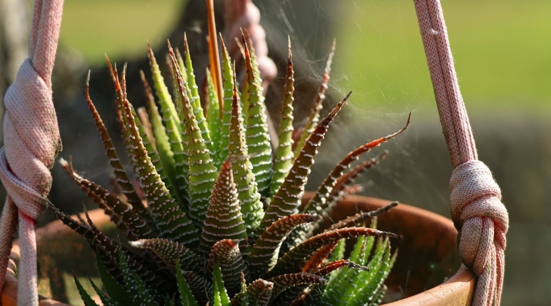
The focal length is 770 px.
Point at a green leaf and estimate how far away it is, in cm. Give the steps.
Position in the image: (196, 155)
Edge pixels: (168, 46), (201, 225)
Span in the image = √((201 - 168)² + (225 - 46)²) = 182 px
Physical span ≈ 6.2 cm
Depth = focal length · physical span / span in the image = 770 · 6.2 / 182 = 26.2 cm
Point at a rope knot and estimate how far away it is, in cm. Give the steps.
Position in the image: (477, 214)
Edge pixels: (470, 160), (484, 269)
Span in the image = √((484 - 470)² + (269 - 160)²) = 110 px
Physical span ≈ 3.6 cm
Depth = focal length · physical span / span in the image = 770 · 3.6 / 110 = 25.2 cm
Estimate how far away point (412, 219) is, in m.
0.33
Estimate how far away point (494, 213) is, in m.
0.25
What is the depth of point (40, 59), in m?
0.25
